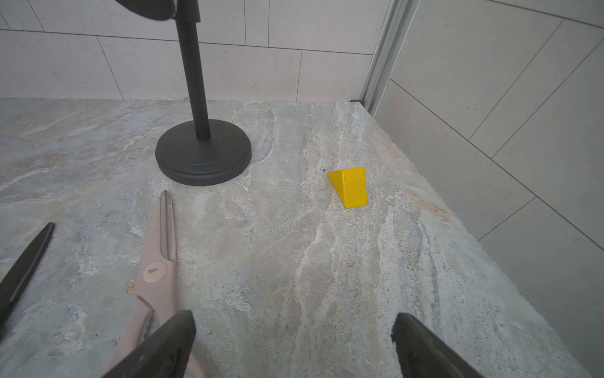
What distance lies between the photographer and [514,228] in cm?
24.8

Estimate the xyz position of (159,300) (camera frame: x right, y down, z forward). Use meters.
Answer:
(-0.103, 0.074, 0.162)

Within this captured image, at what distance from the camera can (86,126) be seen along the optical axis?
0.294 m

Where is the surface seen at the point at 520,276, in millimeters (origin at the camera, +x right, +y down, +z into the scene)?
(261, 86, 243)

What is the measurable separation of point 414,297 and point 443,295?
29 mm

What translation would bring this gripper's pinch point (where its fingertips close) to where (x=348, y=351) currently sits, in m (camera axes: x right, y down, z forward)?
(0.039, 0.055, 0.060)

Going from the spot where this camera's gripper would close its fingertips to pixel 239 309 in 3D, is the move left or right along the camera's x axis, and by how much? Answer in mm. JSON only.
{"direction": "left", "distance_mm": 44}

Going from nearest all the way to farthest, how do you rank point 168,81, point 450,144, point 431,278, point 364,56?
point 431,278 → point 450,144 → point 168,81 → point 364,56

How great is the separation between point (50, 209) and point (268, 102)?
321mm

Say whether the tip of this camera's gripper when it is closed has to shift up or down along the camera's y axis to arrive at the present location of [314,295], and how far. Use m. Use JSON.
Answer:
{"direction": "down", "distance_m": 0.027}

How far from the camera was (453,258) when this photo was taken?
218 mm

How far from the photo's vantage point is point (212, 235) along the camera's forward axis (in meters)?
0.205

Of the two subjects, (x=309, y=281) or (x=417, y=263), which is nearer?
(x=309, y=281)

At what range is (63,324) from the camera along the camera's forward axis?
0.146 metres

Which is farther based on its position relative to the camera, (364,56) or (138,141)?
(364,56)

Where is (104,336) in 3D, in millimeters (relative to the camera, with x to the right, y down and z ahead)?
(-130, 89, 144)

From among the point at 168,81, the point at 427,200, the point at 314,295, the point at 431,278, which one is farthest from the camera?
the point at 168,81

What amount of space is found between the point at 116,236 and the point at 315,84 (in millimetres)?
389

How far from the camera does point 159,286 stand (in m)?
0.168

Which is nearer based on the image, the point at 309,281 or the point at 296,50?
the point at 309,281

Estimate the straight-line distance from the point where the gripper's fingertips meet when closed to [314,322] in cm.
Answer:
8.3

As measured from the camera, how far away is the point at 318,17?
1.161 feet

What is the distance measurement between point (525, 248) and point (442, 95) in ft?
0.717

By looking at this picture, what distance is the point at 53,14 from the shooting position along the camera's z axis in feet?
0.937

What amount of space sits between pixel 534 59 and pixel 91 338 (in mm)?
458

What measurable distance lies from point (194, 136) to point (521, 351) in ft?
1.255

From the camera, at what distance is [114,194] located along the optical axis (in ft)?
0.733
